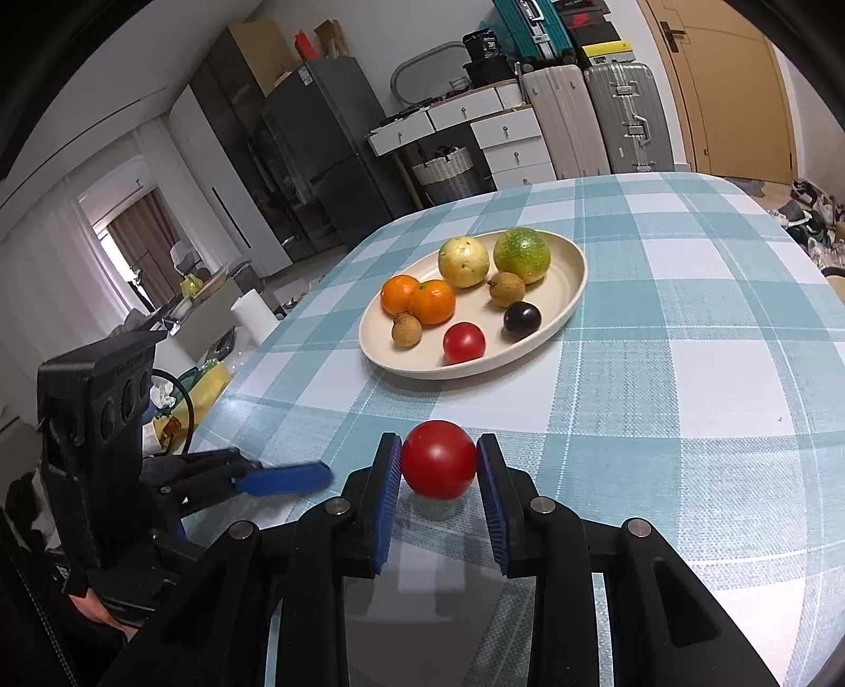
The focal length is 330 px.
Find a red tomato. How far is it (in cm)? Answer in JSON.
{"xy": [439, 460], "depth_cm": 11.4}
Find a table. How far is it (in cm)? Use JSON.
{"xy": [686, 370], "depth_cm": 14.9}
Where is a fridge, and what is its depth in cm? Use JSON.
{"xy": [322, 154], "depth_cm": 168.6}
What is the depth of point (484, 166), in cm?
158.6
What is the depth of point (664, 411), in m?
0.14
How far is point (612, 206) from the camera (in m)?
0.33
